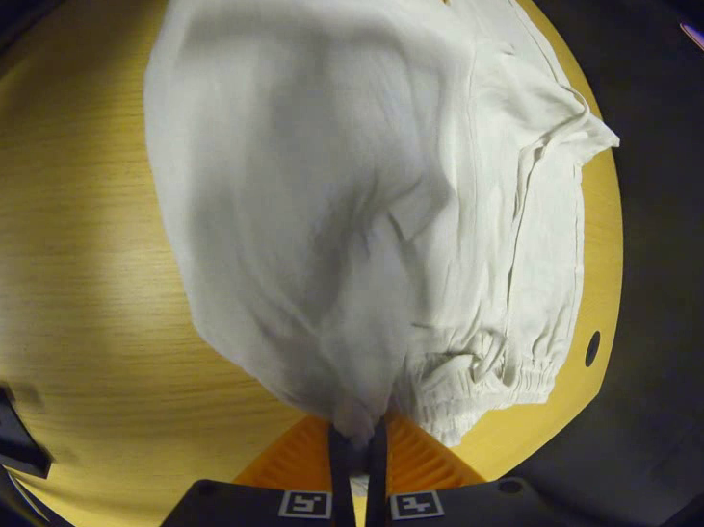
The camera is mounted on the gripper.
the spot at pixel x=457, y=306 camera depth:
14.8cm
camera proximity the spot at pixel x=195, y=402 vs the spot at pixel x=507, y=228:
the spot at pixel x=195, y=402
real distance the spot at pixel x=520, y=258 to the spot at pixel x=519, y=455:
26.9cm
